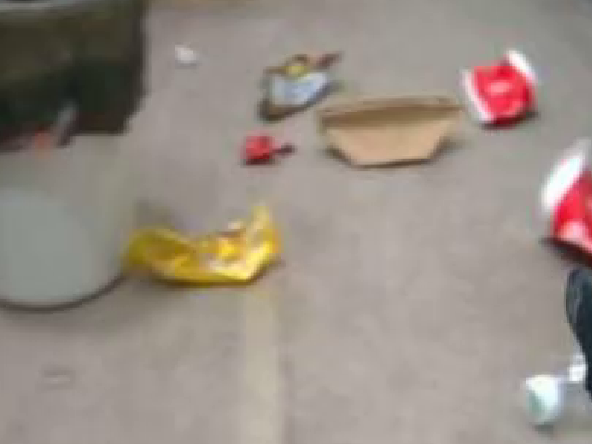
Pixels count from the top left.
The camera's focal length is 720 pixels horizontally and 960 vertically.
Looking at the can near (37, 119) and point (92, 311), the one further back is point (92, 311).
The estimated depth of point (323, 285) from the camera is 81.4 centimeters.
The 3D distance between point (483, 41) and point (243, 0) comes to 55.2 centimeters.
